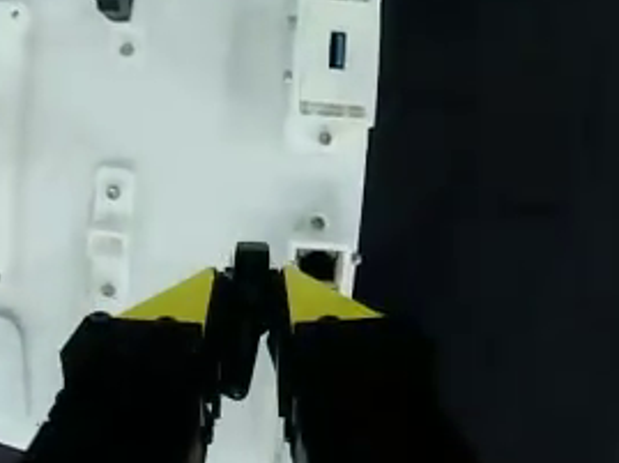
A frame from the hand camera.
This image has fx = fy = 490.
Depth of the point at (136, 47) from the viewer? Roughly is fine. Approximately 17 centimetres.
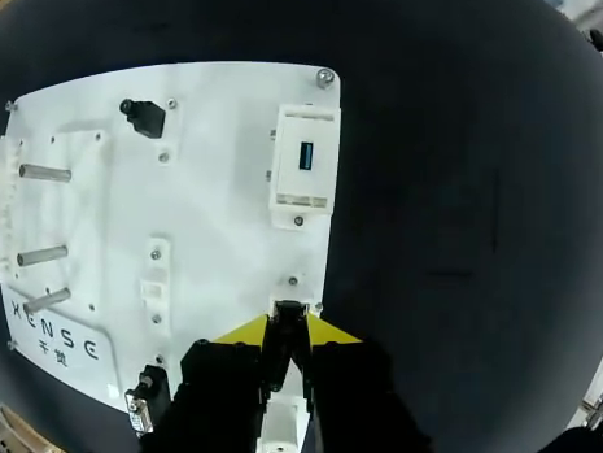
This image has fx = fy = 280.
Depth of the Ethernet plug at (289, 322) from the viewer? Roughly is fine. Approximately 11 centimetres.
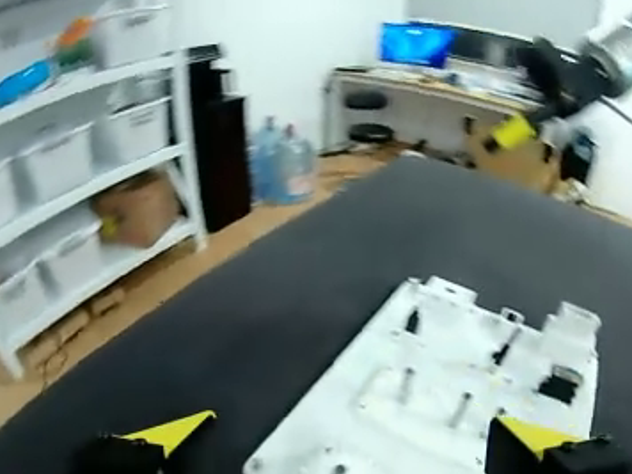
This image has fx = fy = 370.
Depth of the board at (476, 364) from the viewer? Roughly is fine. Approximately 33 centimetres.
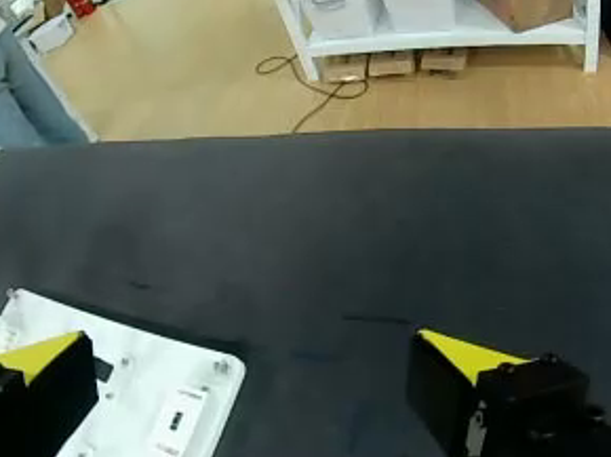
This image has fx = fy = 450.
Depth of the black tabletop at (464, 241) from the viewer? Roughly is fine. Approximately 30 centimetres.
